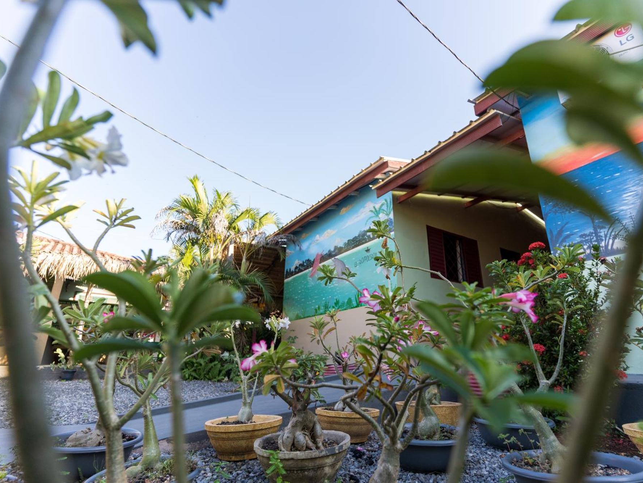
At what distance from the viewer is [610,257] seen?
3305 mm

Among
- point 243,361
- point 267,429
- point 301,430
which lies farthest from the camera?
point 267,429

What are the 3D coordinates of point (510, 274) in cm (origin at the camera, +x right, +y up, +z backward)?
(152, -26, -300)

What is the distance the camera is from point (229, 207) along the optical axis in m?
8.37

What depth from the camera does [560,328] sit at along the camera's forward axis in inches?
121

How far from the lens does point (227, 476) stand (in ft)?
7.62

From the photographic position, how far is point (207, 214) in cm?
809

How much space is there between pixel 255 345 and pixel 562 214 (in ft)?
10.5

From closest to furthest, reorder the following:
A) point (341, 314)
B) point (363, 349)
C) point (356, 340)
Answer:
point (363, 349) → point (356, 340) → point (341, 314)

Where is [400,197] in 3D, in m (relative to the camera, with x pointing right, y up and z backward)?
(1.27, 0.70, -6.07)

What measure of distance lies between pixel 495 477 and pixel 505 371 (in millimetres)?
2579

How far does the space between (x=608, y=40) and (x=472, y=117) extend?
4.88ft

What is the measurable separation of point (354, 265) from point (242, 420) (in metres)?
3.86

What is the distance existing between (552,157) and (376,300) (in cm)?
296

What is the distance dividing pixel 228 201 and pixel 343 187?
117 inches

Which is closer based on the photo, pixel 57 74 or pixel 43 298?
pixel 57 74

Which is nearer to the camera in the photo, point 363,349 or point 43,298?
point 43,298

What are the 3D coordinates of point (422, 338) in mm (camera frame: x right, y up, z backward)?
(518, -500, -1934)

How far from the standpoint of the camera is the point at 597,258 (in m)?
2.49

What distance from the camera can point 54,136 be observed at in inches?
17.2

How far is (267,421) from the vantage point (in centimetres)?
305

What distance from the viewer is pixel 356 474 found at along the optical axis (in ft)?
8.03

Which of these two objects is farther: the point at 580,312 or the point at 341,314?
the point at 341,314
